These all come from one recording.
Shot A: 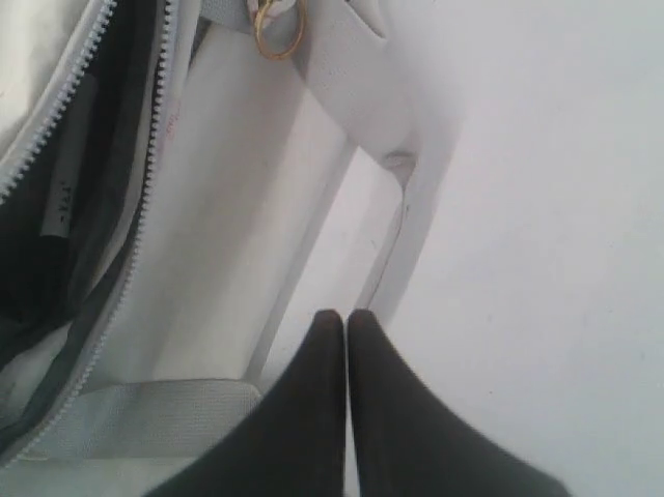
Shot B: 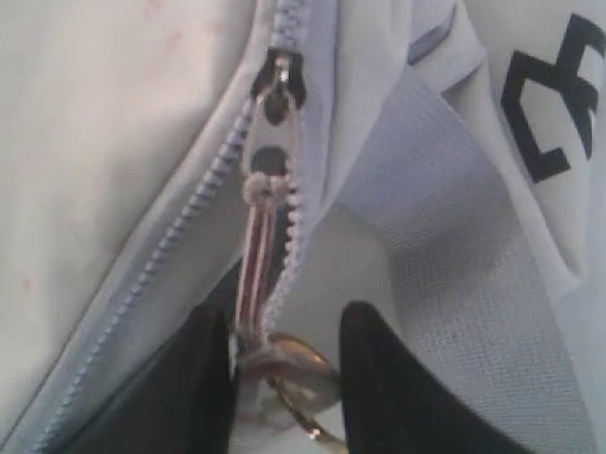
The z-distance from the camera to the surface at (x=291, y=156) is 102 mm.
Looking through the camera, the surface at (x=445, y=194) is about 158 mm away.
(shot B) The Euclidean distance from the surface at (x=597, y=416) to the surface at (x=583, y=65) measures 91 mm.
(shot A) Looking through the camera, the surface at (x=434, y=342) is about 260 mm away.
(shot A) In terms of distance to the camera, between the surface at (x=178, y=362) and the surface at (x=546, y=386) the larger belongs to the surface at (x=178, y=362).
